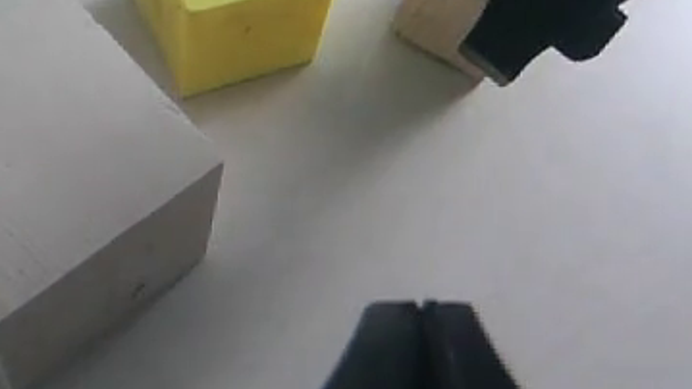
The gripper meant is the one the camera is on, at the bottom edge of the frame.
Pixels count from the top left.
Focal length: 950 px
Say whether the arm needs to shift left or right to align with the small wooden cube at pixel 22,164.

left

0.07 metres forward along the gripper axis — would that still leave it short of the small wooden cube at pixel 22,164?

yes

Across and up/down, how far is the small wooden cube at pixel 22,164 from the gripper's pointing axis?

left by 0.113 metres and down by 0.034 metres

